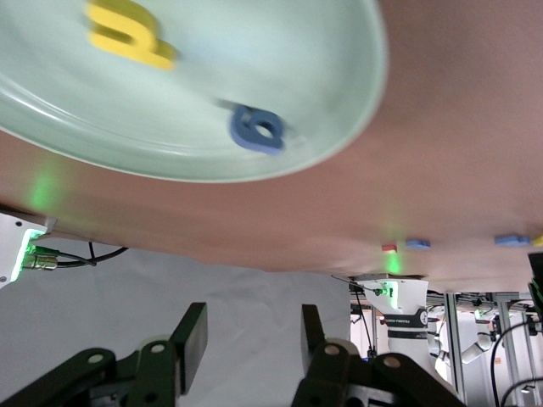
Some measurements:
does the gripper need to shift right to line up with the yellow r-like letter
No.

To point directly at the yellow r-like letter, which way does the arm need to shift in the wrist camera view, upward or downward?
Up.

